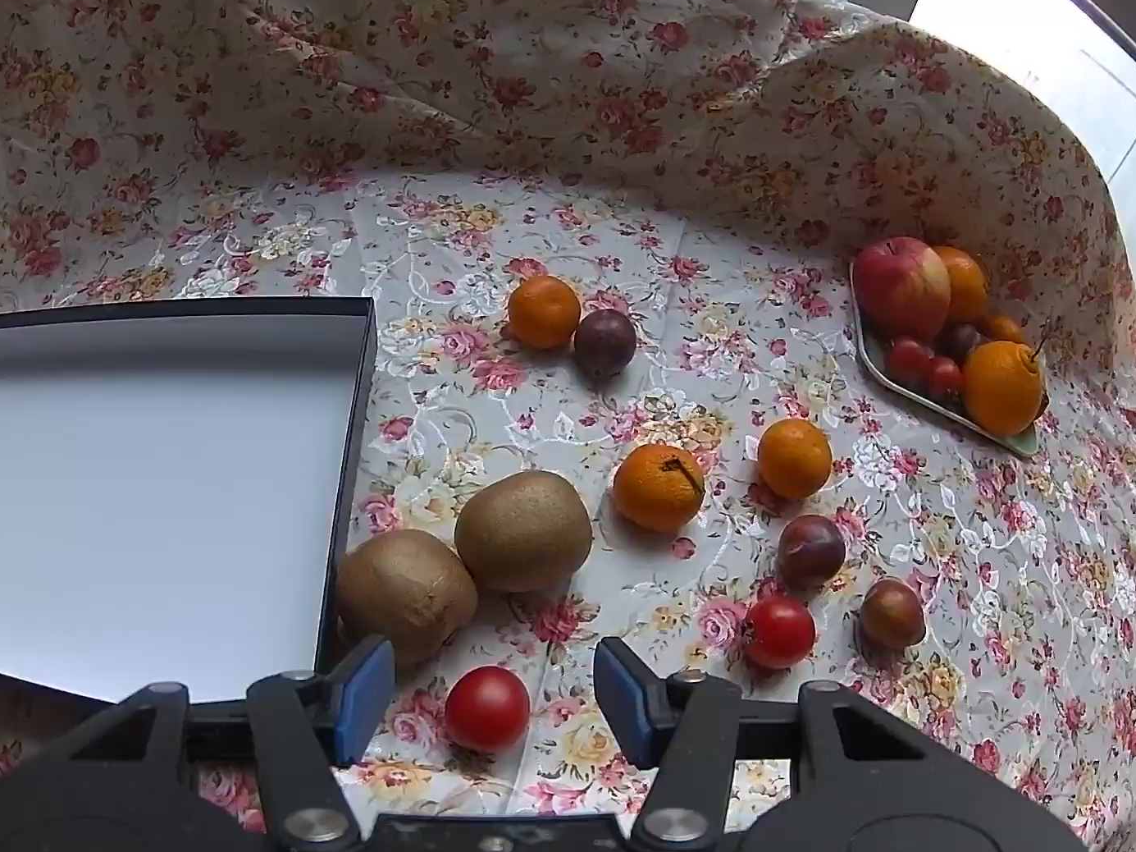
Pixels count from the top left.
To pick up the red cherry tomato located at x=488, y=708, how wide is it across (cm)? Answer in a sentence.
Width-wise, the red cherry tomato located at x=488, y=708 comes in at 3.3 cm.
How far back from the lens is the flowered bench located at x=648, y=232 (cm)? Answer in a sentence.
The depth of the flowered bench located at x=648, y=232 is 39.3 cm.
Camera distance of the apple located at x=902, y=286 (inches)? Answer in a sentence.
From the viewpoint of this photo, the apple located at x=902, y=286 is 12.6 in away.
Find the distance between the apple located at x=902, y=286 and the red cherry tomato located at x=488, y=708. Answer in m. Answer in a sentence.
The distance separating the apple located at x=902, y=286 and the red cherry tomato located at x=488, y=708 is roughly 0.358 m.
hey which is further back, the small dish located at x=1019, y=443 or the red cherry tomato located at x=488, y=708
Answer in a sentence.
Checking the small dish located at x=1019, y=443 against the red cherry tomato located at x=488, y=708, the farther from the camera turns out to be the small dish.
